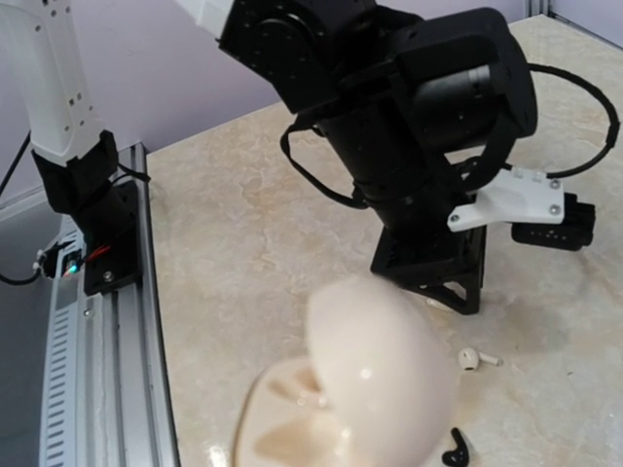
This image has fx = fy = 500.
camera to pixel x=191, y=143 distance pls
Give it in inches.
Somewhere near 28.2 inches.
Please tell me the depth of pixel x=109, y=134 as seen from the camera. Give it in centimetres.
Roughly 51.3 centimetres.
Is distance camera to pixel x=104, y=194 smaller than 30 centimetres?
No.
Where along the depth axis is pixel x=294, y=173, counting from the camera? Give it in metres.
Roughly 0.596 metres.
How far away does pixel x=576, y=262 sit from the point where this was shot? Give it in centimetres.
Close to 40.2 centimetres.
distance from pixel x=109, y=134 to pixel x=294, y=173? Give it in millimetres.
Straight line: 219 millimetres.
